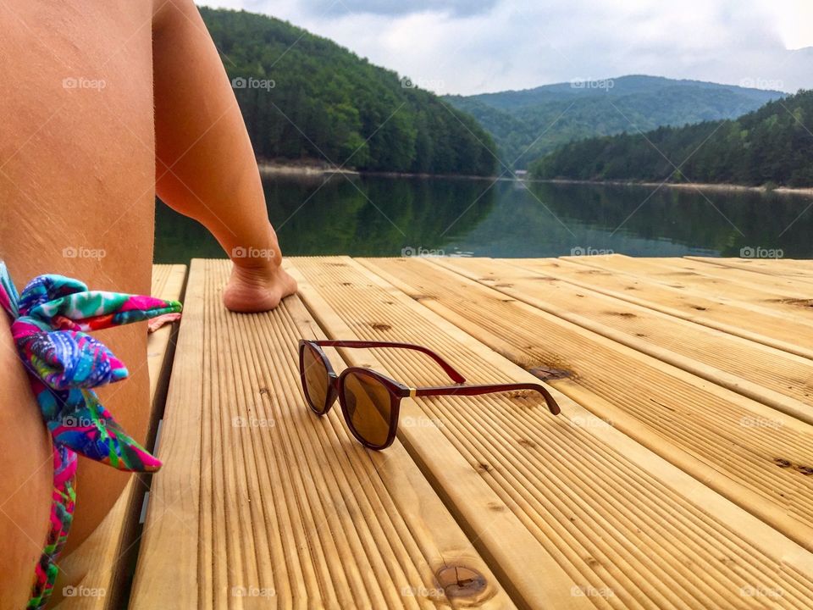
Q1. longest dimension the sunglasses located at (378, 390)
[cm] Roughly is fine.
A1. 16 centimetres

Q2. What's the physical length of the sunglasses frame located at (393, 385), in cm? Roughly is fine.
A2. 16 centimetres

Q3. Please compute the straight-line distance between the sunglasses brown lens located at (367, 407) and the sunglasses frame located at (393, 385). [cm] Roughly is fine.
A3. 3 centimetres

